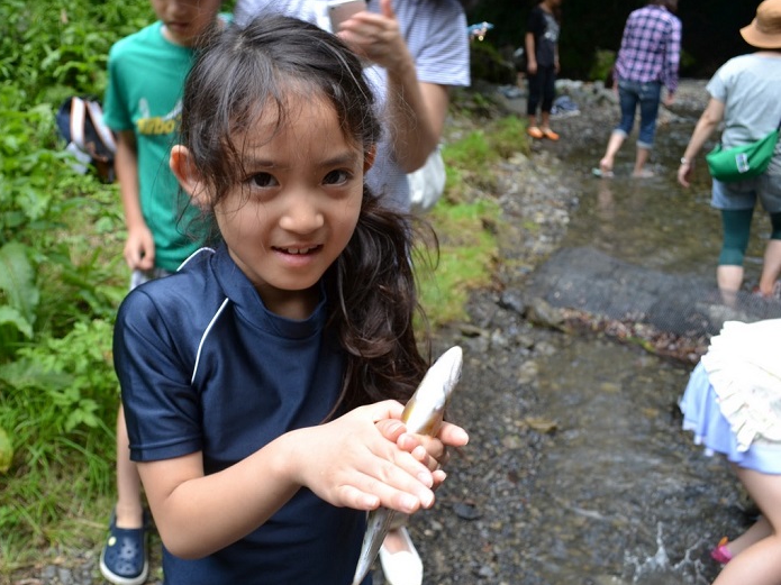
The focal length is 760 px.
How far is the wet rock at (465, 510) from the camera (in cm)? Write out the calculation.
Opposite edges: (452, 509), (480, 514)
True size ≈ 10.5 cm
Size in pixels = √((480 − 452)² + (514 − 509)²) = 28 px
Depth = focal length × true size / size in pixels = 760 × 10.5 / 28 = 285.0 cm
